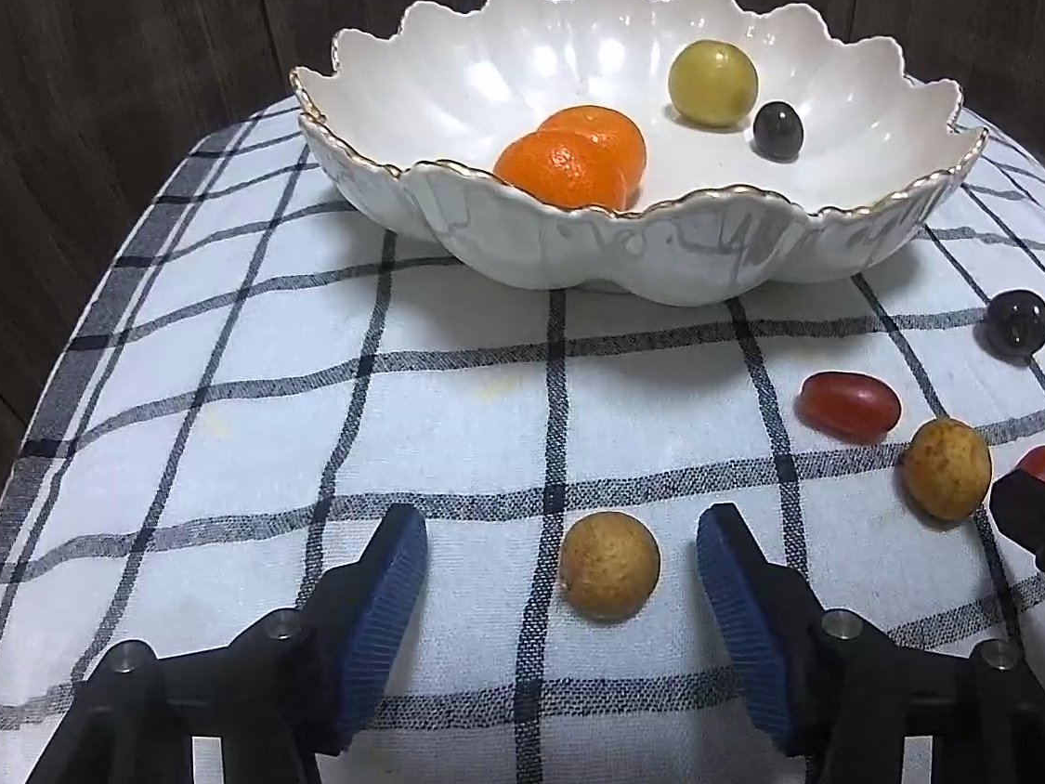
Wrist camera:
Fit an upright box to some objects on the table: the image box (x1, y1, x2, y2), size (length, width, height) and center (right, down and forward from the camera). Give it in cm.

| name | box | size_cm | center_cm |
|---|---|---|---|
| brown longan fruit | [559, 511, 660, 621] | [1.9, 1.9, 1.8] | [1.8, 3.9, 11.7] |

